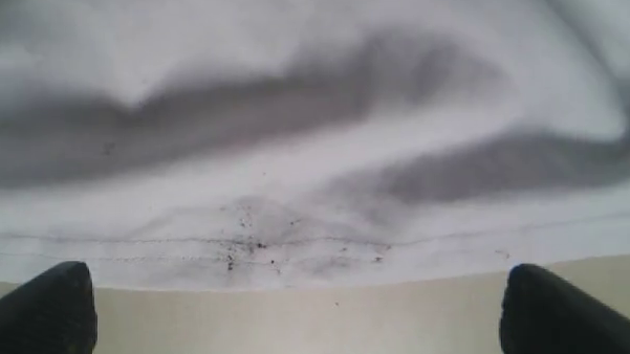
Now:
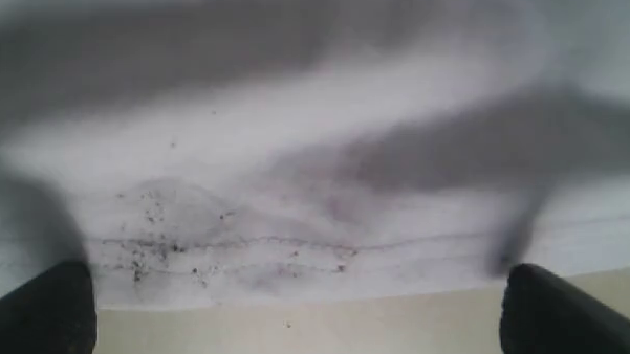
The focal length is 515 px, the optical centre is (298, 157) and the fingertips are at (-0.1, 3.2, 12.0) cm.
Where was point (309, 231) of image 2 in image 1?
[355, 233]
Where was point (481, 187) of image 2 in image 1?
[483, 199]
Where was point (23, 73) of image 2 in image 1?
[165, 127]
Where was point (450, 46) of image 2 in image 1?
[458, 98]
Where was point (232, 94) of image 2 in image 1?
[304, 138]
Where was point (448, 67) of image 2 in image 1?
[457, 113]
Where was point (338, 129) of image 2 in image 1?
[378, 159]
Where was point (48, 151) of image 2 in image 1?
[178, 179]
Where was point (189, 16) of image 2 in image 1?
[275, 86]
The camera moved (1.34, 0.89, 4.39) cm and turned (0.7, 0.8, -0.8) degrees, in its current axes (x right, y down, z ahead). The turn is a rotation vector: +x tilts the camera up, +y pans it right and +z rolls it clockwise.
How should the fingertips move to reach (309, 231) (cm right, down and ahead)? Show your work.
Same point in image 1: (355, 233)
Lens distortion: small
Without the rotation = (355, 233) rotated by (-0.7, -0.8, 0.8) degrees = (347, 240)
Parallax in x = 347 - 309 = 38 px
Pixels from centre = 347 - 298 = 49 px
Depth = (focal length * move right - pixels from centre * move ahead) / parallax = (515 * 1.34 - 49 * 4.39) / 38 = (690.1 - 215.11) / 38 = 474.99 / 38 = 12.5 cm
Right of the camera = (x - centre x) * depth / focal length = (309 - 298) * 12.5 / 515 = 0.3 cm
Down from the camera = (y - centre y) * depth / focal length = (231 - 157) * 12.5 / 515 = 1.8 cm
From the fingertips = (right, down, depth) - fingertips = (0.3, 1.8, 12.5) - (-0.1, 3.2, 12.0) = (0.4, -1.4, 0.5) cm
If I closed now, would that point be between the fingertips? maybe
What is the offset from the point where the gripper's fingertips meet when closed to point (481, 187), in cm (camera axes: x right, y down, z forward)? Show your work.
Same point in image 1: (483, 199)
Lens distortion: small, but the shift is too small to rely on once the turn is undone
Depth ~ 12.3 cm
Right of the camera = (x - centre x) * depth / focal length = (481 - 298) * 12.3 / 515 = 4.4 cm
Down from the camera = (y - centre y) * depth / focal length = (187 - 157) * 12.3 / 515 = 0.7 cm
From the fingertips = (right, down, depth) - fingertips = (4.4, 0.7, 12.3) - (-0.1, 3.2, 12.0) = (4.5, -2.5, 0.3) cm
If I closed now, would that point be between the fingertips? no
